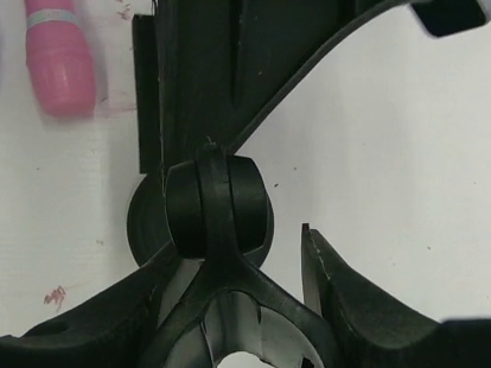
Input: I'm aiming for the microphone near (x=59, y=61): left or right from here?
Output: Left
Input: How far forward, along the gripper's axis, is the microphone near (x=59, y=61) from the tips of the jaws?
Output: 19.1 cm
